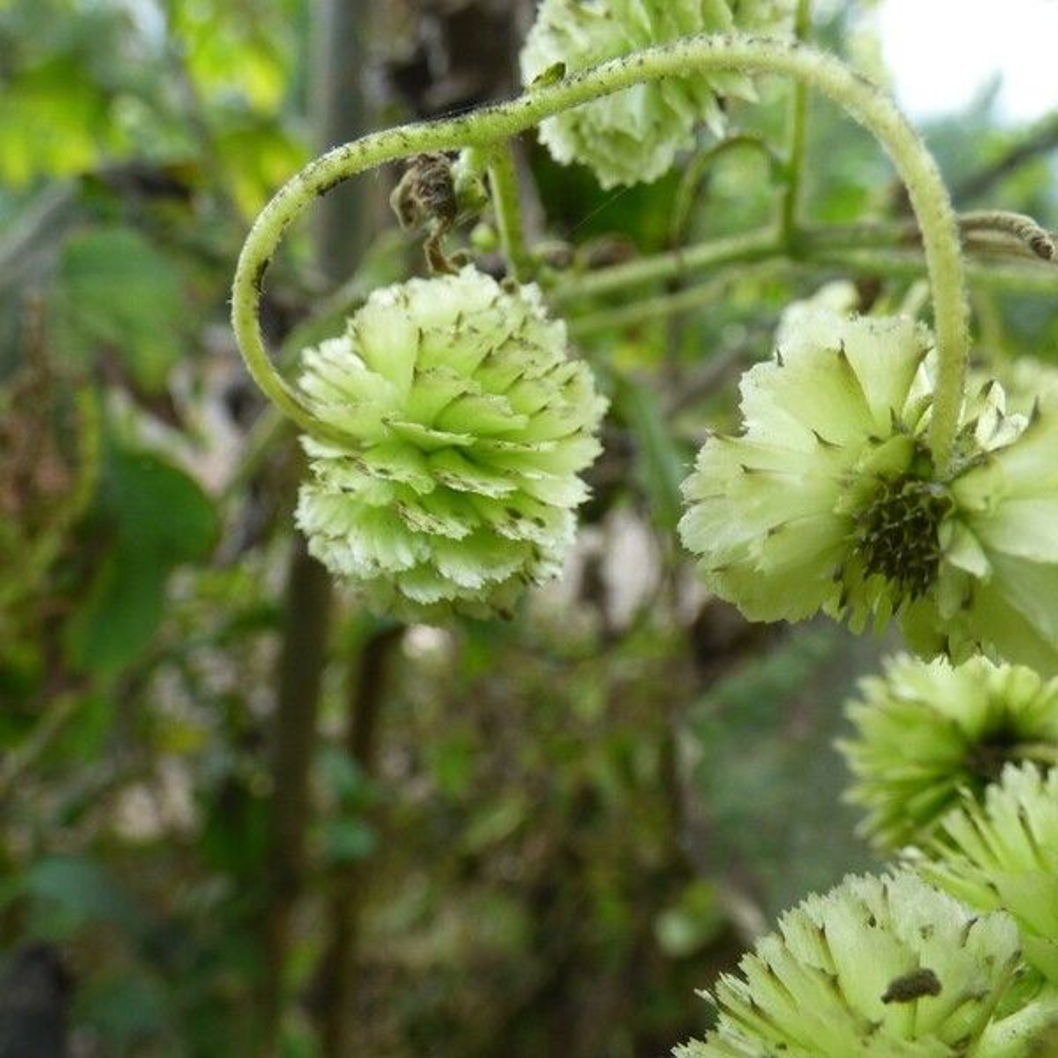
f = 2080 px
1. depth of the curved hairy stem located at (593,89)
about 0.167 meters
